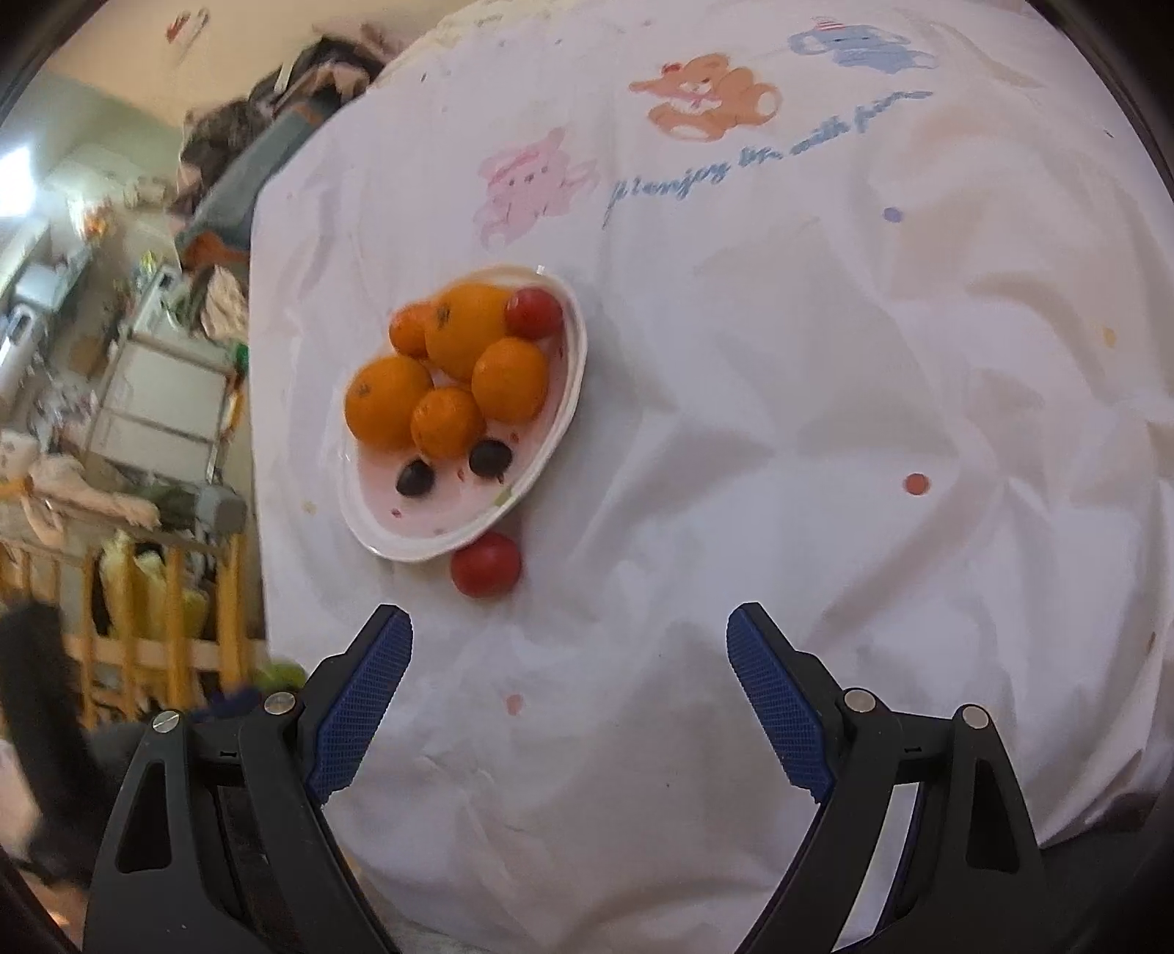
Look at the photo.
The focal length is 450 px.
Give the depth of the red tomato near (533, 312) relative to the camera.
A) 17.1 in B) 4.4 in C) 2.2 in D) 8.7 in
D
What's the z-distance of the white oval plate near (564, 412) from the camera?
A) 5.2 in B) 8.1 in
B
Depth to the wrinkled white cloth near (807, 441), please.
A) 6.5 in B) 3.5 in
A
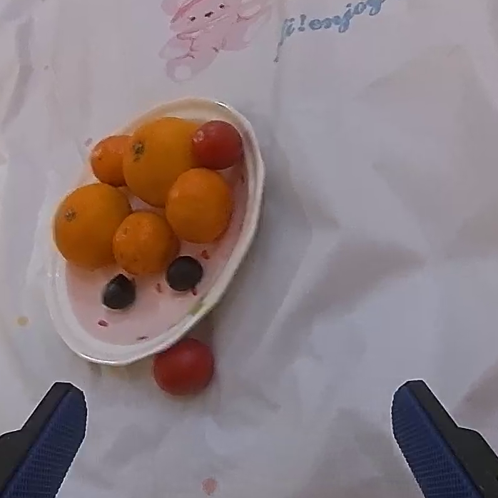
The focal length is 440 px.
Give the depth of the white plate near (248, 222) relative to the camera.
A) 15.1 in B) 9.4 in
B
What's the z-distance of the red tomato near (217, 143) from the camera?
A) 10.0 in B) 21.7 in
A
